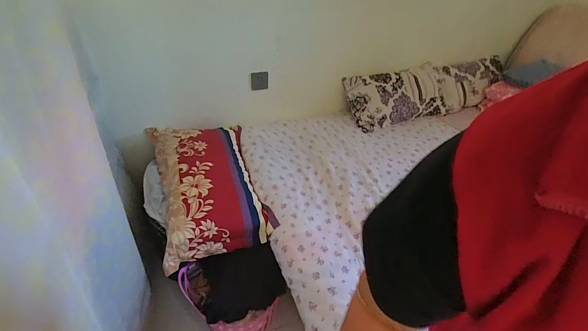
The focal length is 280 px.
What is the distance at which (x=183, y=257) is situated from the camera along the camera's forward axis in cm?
97.8

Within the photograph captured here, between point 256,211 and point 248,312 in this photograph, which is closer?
point 248,312

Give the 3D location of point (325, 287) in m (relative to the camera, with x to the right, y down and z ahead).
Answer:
(0.091, 0.350, 0.816)

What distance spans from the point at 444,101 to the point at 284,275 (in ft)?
4.351

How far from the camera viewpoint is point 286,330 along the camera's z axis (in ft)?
3.763

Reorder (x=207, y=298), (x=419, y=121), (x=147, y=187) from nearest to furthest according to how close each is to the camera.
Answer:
(x=207, y=298), (x=147, y=187), (x=419, y=121)

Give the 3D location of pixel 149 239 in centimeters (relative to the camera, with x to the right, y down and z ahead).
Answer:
(-56.4, 29.0, 110.8)

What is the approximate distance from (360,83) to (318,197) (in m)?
0.713

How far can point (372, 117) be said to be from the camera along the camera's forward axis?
1478 mm

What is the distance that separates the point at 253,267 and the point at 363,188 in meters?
0.504

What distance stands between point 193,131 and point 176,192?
34.0 cm

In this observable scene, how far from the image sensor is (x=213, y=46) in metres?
0.893

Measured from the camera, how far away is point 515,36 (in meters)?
1.688

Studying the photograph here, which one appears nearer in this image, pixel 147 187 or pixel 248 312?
pixel 248 312

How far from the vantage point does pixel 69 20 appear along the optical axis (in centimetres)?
102.2

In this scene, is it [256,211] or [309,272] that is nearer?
[309,272]

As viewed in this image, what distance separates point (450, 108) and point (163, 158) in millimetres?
1546

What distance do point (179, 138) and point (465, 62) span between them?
166.4 cm

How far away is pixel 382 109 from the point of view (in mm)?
1477

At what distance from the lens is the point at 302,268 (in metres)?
0.866

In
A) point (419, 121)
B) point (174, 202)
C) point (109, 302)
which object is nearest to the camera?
point (109, 302)

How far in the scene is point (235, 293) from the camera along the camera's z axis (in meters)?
0.954

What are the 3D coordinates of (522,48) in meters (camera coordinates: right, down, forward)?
(1.367, -0.697, 1.695)
